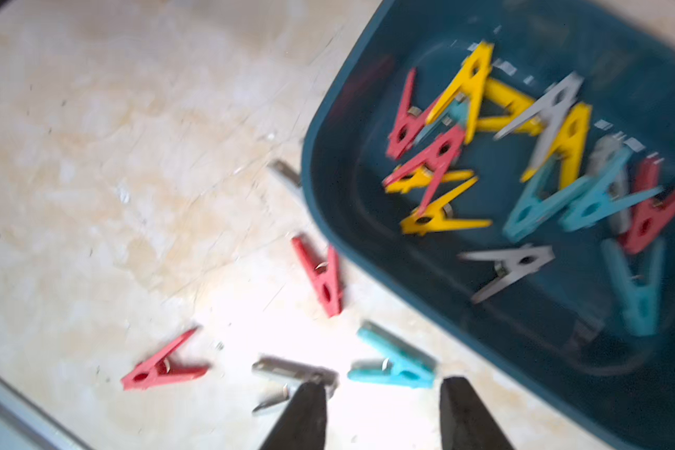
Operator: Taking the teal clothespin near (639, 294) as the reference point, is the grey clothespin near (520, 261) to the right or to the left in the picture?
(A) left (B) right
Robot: (A)
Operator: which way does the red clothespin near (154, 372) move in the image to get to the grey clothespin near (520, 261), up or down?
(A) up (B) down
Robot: (A)
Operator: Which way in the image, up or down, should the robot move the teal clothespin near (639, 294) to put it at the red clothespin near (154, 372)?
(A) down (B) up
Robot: (A)
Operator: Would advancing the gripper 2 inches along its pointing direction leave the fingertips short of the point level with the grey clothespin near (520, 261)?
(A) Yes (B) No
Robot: (A)
